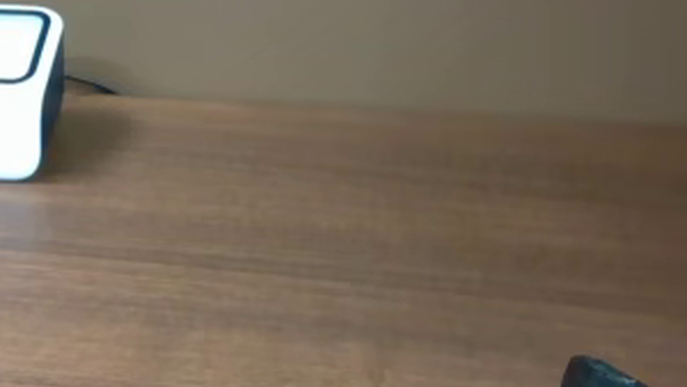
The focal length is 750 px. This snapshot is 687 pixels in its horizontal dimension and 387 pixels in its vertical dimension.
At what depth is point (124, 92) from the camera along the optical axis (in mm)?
611

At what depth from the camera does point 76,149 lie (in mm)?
520

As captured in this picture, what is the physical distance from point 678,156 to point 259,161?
32.1 centimetres

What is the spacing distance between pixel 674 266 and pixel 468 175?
136mm

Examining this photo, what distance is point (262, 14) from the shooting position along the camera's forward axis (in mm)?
588

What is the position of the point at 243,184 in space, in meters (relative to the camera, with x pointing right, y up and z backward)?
(-0.069, 0.006, -0.507)

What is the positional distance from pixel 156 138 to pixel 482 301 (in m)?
0.26

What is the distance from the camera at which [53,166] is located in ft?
1.63

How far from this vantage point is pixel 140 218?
0.46m

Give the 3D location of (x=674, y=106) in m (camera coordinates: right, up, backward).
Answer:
(0.265, 0.074, -0.665)

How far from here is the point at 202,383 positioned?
0.35 metres

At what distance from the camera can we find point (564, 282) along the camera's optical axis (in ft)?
1.49

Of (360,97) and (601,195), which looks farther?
(360,97)

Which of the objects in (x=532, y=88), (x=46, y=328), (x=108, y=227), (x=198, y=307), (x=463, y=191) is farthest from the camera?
(x=532, y=88)

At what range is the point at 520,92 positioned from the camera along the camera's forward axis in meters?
0.65

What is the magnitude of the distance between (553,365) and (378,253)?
112 millimetres

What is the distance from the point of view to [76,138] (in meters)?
0.53

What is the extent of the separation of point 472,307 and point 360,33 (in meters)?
0.27

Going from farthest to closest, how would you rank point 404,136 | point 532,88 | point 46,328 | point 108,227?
point 532,88
point 404,136
point 108,227
point 46,328

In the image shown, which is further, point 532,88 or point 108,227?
point 532,88

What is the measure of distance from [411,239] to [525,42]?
0.23 metres

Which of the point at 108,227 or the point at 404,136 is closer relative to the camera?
the point at 108,227

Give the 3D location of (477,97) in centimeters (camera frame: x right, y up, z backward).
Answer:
(10.7, 8.1, -64.3)
